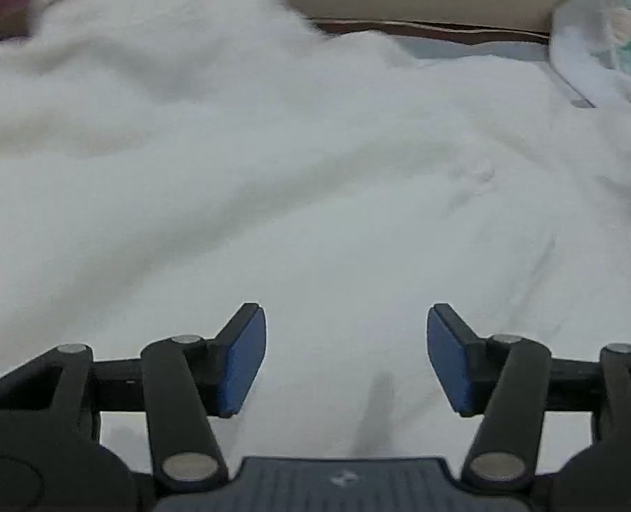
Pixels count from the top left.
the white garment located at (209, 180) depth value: 0.264 meters
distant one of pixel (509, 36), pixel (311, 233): pixel (509, 36)
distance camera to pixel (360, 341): 0.233 meters
